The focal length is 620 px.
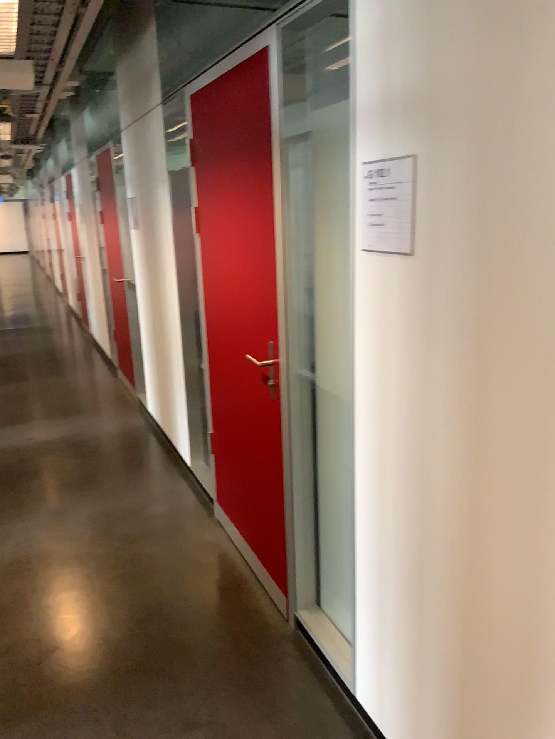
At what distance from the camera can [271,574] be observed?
263cm

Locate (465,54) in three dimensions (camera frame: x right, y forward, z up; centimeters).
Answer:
(36, 116, 58)

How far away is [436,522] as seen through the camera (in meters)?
1.44

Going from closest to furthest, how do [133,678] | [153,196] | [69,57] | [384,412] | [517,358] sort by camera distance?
[517,358] → [384,412] → [133,678] → [69,57] → [153,196]

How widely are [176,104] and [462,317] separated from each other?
2695mm

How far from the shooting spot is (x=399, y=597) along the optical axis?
64.4 inches

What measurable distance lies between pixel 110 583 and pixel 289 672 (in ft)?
3.16

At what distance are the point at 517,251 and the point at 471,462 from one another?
0.45m

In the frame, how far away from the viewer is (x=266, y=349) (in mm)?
2316

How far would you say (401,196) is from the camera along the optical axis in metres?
1.40

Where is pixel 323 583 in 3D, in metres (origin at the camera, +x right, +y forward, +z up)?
(0.18, 2.32, -0.84)

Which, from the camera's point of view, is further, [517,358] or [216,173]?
[216,173]

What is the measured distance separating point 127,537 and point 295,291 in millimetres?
1737

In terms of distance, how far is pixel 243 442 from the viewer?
8.97 ft

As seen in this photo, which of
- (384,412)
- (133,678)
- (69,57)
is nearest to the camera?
(384,412)

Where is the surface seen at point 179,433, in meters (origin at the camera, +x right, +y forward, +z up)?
(-0.63, 4.00, -0.46)

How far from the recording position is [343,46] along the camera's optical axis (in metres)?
1.81

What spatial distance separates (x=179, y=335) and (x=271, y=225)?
69.1 inches

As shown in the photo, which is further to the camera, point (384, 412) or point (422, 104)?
point (384, 412)

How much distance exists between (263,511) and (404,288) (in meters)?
1.48

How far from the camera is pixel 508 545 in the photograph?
3.96 feet

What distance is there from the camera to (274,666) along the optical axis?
2211 mm
